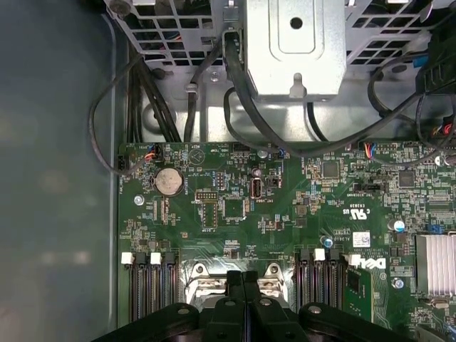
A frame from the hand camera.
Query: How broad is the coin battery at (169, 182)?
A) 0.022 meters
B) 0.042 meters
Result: A) 0.022 meters
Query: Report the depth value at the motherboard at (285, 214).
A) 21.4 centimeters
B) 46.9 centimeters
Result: A) 21.4 centimeters
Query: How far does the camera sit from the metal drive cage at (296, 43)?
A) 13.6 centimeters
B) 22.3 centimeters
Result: A) 13.6 centimeters
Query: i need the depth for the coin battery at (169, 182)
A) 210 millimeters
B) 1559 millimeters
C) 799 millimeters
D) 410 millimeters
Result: A) 210 millimeters
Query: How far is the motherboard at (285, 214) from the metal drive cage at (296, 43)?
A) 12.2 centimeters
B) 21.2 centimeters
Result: A) 12.2 centimeters
